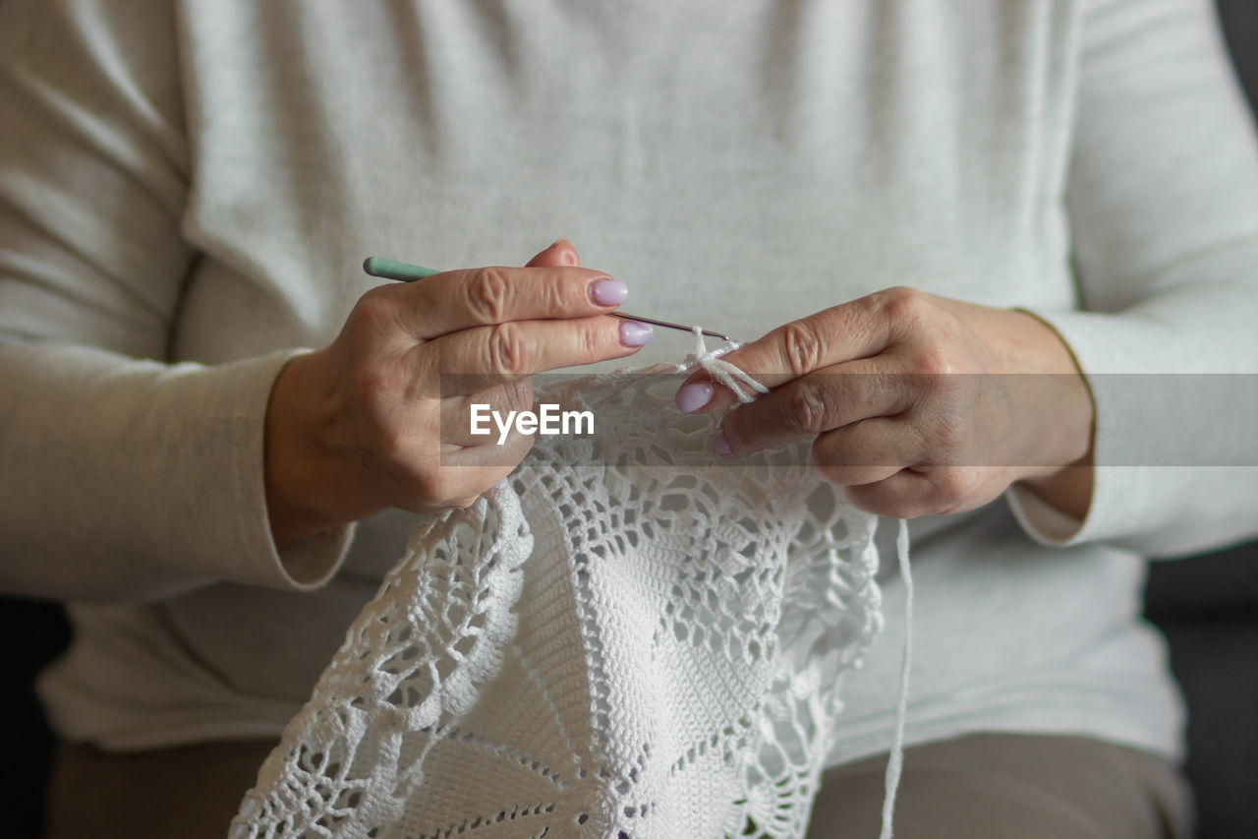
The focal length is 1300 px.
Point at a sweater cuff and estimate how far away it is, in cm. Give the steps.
Location: (1109, 430)
Opposite edges: (1083, 541), (1118, 317)
Size in pixels = √((1118 − 1083)² + (541 − 317)²) = 227 px
True size ≈ 8.0 cm
Depth = focal length × true size / size in pixels = 1300 × 8.0 / 227 = 45.8 cm
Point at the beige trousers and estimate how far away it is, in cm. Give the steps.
Location: (847, 797)
Opposite edges: (54, 788), (1181, 788)
Size in pixels = 1181 − 54 = 1127 px
True size ≈ 42.5 cm
Depth = focal length × true size / size in pixels = 1300 × 42.5 / 1127 = 49.0 cm
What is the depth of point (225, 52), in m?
0.479
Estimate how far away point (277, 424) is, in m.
0.423
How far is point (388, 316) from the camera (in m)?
0.375
